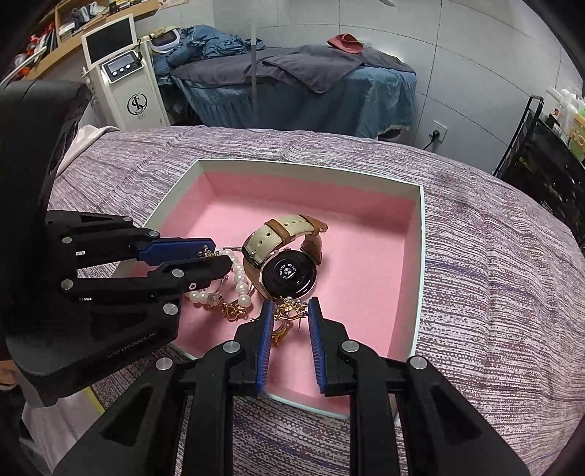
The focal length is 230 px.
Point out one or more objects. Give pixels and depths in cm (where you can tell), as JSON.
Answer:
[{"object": "screen", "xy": [122, 62]}, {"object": "treatment bed", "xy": [329, 85], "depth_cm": 52.1}]

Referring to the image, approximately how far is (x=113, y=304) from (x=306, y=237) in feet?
0.395

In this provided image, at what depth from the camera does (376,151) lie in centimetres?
24.0

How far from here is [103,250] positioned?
0.097 metres

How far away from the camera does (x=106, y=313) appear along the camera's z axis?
0.213 feet

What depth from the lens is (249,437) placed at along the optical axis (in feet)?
0.330

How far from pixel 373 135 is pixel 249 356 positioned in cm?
77.5

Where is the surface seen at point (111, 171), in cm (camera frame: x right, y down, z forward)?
(-33.8, -14.0, 30.0)

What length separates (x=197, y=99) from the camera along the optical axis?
1057mm

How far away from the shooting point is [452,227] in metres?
0.163

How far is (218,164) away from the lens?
0.187 m

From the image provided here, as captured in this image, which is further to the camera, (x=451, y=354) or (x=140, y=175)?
(x=140, y=175)

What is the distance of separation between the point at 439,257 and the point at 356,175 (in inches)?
3.62

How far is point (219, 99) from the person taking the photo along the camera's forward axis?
88.6 cm

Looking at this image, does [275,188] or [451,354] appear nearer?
[451,354]

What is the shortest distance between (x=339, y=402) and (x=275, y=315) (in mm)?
68

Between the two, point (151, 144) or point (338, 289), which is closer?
point (338, 289)

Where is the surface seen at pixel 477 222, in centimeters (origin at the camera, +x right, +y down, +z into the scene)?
(18.1, -2.4, 16.2)
